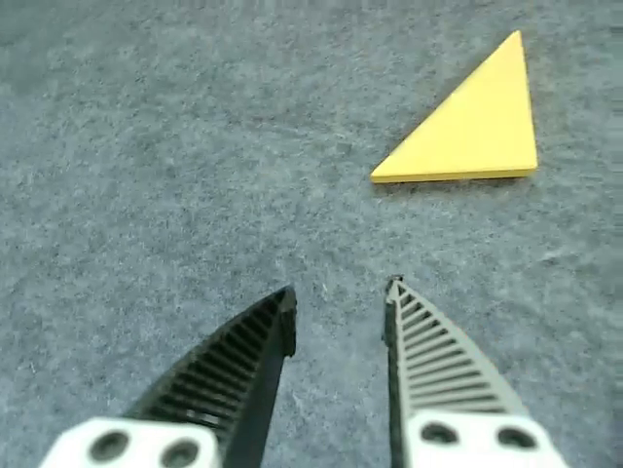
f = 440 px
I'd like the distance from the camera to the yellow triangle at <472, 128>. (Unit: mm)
It's 188 millimetres away.

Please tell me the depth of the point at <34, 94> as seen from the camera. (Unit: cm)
That's 26.1 centimetres.

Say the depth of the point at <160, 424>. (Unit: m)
Somewhere near 0.080 metres.

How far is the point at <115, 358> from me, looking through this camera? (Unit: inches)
The camera is 7.9 inches from the point at <115, 358>.

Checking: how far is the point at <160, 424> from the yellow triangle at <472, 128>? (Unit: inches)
Straight line: 6.5 inches.

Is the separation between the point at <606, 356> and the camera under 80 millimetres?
Nope

